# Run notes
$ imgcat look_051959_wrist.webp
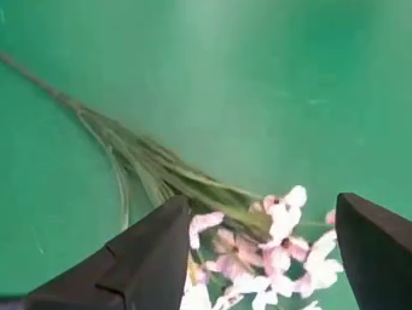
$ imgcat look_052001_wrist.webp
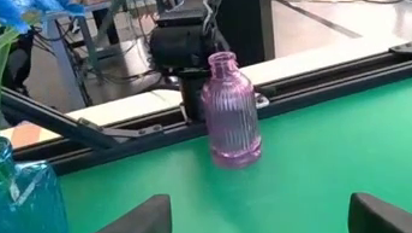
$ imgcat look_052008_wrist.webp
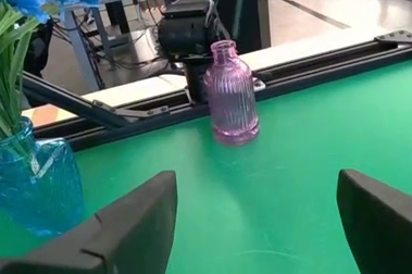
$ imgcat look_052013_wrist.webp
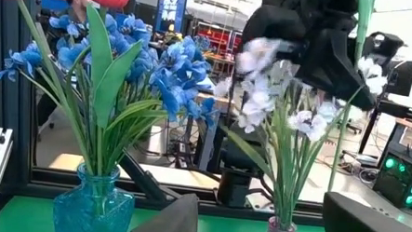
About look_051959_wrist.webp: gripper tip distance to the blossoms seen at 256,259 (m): 0.151
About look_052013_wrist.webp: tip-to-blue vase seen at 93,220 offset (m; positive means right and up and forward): (-0.156, -0.122, +0.185)
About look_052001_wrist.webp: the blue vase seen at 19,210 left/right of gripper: left
